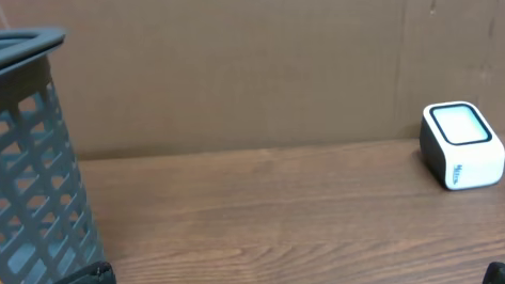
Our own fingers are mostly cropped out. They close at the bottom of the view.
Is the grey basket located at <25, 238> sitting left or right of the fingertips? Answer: left
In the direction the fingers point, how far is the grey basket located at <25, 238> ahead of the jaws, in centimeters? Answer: 13.5
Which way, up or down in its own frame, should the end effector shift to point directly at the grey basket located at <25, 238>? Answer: down
